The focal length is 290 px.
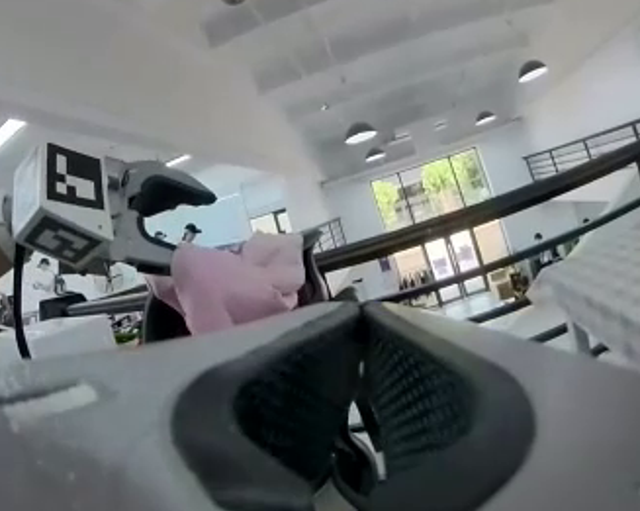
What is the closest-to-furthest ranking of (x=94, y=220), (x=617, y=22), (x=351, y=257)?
(x=94, y=220) → (x=351, y=257) → (x=617, y=22)

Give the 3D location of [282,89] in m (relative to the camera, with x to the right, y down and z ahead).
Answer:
(-0.771, -3.010, 4.859)

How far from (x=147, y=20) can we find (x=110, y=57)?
883mm

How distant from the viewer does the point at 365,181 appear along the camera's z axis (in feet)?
25.069

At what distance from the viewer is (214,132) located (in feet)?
11.142

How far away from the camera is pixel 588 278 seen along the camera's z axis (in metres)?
0.671

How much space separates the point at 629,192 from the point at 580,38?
3.903 meters

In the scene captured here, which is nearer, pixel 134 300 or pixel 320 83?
pixel 134 300

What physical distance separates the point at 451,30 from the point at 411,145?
325.9cm

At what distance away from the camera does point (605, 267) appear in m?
0.659

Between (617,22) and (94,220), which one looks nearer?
(94,220)

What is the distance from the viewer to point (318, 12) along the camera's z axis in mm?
3067

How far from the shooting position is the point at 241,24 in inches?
119.16

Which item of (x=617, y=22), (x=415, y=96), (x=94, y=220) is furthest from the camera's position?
(x=415, y=96)

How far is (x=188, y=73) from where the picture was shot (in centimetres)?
299.1

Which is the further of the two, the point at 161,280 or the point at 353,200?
the point at 353,200

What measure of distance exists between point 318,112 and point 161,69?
413.3 centimetres

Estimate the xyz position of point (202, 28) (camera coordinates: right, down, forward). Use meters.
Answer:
(-1.628, -2.734, 2.914)

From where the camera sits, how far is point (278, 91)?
492.2 cm

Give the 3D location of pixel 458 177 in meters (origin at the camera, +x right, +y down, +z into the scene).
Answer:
(3.582, -1.868, 6.890)

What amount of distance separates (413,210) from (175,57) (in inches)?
249.21

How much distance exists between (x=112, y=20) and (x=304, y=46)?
294.0 cm

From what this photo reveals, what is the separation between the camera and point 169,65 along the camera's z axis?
2.641 m
